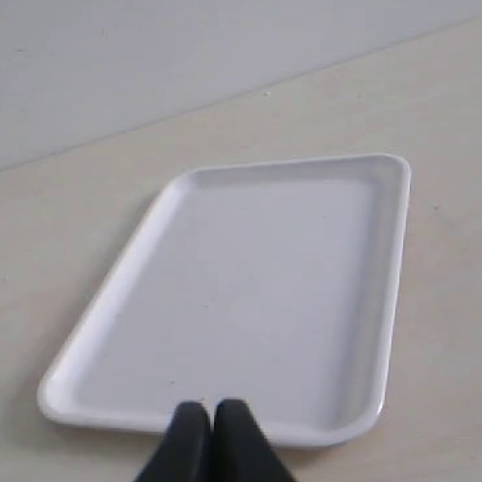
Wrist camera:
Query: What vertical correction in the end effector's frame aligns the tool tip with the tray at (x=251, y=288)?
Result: 3.2 inches down.
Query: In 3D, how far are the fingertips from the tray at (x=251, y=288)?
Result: Approx. 11.6 inches.
